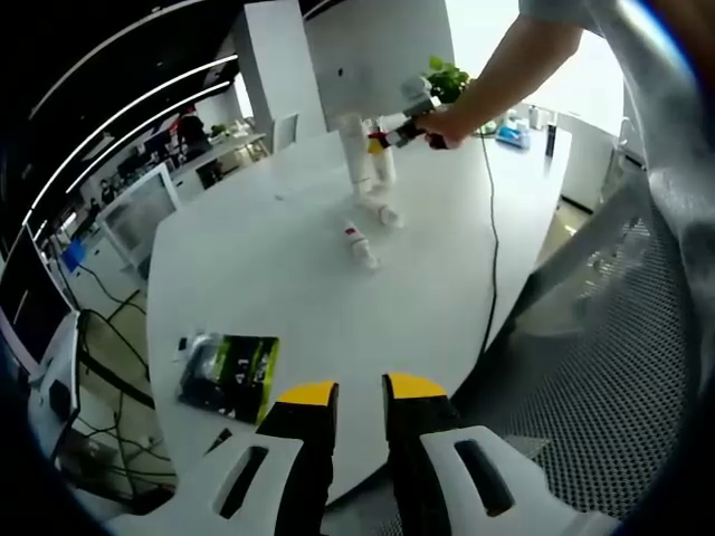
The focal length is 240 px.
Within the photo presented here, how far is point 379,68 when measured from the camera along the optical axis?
84.43 inches

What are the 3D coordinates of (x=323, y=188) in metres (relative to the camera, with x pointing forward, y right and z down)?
(0.575, -0.098, -0.203)

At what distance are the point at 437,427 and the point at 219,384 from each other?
0.28m

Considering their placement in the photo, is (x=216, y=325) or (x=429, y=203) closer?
(x=216, y=325)

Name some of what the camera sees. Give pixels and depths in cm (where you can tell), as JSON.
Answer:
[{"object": "black cable", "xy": [493, 223]}, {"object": "potted plant", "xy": [447, 78], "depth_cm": 76.4}]

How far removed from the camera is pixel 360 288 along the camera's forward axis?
0.32m

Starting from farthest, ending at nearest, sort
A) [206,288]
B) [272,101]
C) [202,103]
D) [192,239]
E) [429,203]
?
[202,103], [272,101], [192,239], [429,203], [206,288]

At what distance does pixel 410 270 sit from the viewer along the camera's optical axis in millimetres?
325

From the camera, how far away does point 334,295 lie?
31.5 cm

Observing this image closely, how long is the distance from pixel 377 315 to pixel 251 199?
0.55 meters

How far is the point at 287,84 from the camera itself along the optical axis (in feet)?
6.87

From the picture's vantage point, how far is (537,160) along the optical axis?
58.7 cm

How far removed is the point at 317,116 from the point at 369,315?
10.364 ft

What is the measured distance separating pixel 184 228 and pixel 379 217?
645 mm

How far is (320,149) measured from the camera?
35.46 inches

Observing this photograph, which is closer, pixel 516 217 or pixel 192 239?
pixel 516 217

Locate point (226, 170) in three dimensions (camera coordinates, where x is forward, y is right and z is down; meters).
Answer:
(3.539, -2.465, -1.773)

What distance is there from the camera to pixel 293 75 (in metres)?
2.06
